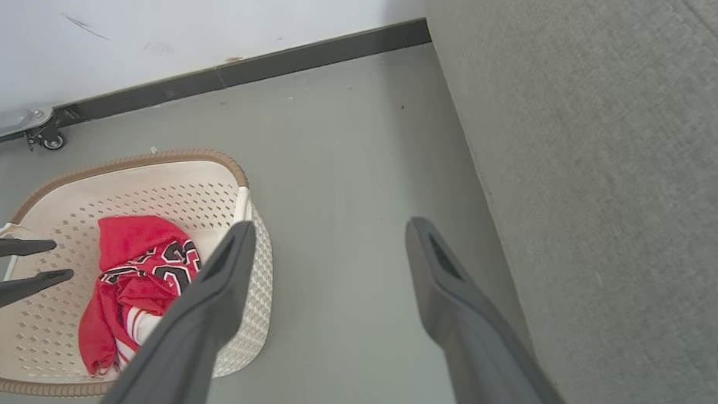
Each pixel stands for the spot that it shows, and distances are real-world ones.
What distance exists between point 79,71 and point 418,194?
578 mm

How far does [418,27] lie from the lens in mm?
605

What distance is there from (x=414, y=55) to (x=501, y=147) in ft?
1.273

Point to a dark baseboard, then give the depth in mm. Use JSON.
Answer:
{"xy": [279, 66], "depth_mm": 629}

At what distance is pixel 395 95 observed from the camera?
0.586 meters

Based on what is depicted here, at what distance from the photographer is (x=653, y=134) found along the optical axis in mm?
162

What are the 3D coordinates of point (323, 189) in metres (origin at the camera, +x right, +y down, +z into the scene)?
(-0.048, -0.018, 0.521)

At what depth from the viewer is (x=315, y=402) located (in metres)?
0.391

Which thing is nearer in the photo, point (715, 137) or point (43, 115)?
point (715, 137)

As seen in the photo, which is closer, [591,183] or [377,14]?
[591,183]

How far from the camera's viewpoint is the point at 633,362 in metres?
0.178

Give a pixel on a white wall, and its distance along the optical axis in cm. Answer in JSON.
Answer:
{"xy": [125, 4], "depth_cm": 49.8}

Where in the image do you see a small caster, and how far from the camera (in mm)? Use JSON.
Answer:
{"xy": [51, 141], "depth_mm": 613}

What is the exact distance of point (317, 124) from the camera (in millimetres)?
580

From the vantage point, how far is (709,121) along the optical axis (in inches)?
5.71

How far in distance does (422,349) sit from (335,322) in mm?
98

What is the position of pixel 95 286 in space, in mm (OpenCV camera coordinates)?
(-310, 100, 408)

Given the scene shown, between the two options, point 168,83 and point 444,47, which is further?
point 168,83

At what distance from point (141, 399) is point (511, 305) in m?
0.413

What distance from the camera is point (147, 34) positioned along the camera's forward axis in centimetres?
54.2
